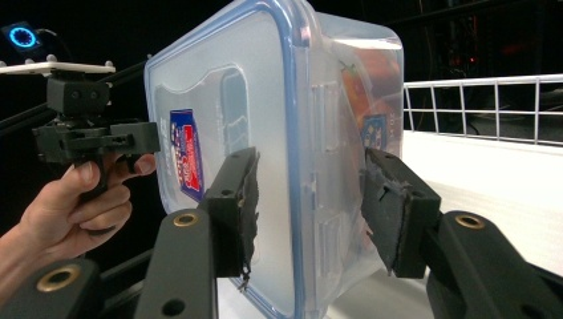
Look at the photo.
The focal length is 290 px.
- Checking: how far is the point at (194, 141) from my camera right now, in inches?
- 7.3 inches
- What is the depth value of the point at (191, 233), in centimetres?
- 6.1 centimetres
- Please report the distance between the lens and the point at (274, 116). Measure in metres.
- 0.091 metres
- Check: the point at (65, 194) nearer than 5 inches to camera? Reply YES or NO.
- NO
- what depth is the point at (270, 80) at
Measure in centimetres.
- 9.0 centimetres
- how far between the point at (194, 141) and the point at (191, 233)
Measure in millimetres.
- 133 millimetres
